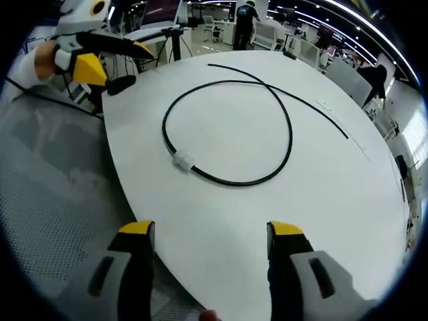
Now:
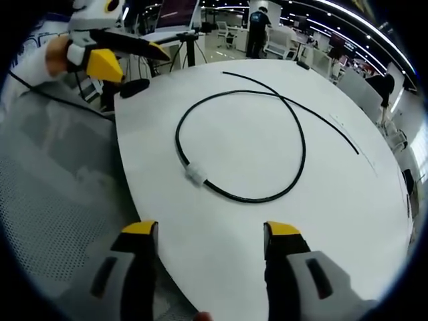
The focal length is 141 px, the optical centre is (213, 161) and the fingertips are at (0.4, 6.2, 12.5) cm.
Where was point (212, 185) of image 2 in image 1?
[199, 171]
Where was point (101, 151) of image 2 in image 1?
[92, 149]
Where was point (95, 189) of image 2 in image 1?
[89, 189]
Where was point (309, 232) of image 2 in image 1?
[301, 218]
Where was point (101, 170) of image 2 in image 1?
[94, 171]
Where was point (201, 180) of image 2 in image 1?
[188, 166]
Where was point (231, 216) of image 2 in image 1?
[220, 201]
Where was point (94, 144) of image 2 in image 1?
[85, 142]
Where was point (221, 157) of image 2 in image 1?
[207, 144]
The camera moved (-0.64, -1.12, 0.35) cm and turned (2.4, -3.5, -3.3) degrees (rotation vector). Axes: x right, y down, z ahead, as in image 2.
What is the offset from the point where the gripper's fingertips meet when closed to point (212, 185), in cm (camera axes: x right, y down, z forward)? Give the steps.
In image 1: (199, 171)
Lens distortion: small
Corrected for the turn = (199, 171) rotated by (-2.4, 3.5, 3.3) degrees = (207, 176)
Disparity in y = 176 - 185 = -9 px, too small to triangulate
Estimated depth ≈ 19.6 cm
Right of the camera = (x - centre x) × depth / focal length = (212 - 213) × 19.6 / 141 = -0.1 cm
Down from the camera = (y - centre y) × depth / focal length = (185 - 161) × 19.6 / 141 = 3.3 cm
Offset = (right, down, depth) - fingertips = (-0.1, 3.3, 19.6) - (0.4, 6.2, 12.5) = (-0.5, -2.9, 7.1) cm
Would the fingertips close on that exact spot? no
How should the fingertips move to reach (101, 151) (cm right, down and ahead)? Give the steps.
In image 1: (92, 149)
Lens distortion: too large to triangulate
Estimated depth ≈ 20.6 cm
Right of the camera ≈ -21.5 cm
Down from the camera ≈ -1.9 cm
Offset = (right, down, depth) - fingertips = (-21.5, -1.9, 20.6) - (0.4, 6.2, 12.5) = (-21.9, -8.1, 8.1) cm
Would the fingertips close on that exact spot? no
